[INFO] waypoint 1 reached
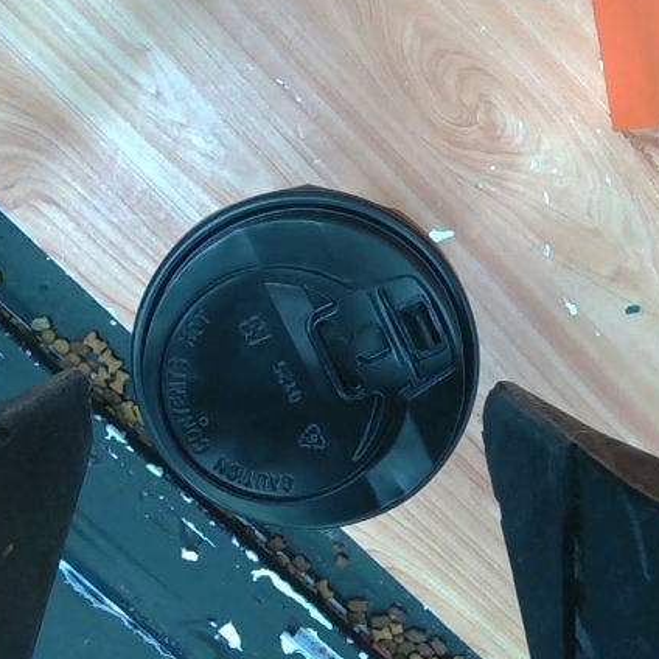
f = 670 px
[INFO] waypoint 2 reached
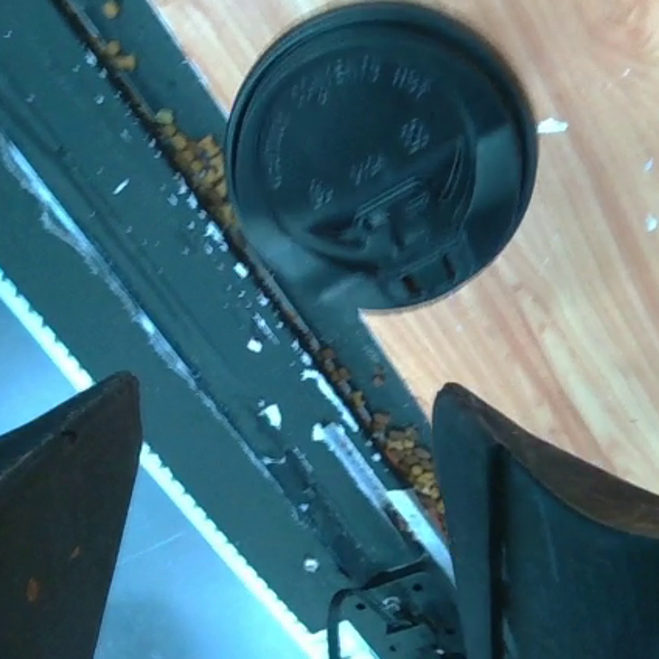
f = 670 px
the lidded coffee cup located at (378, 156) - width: 0.085 m.
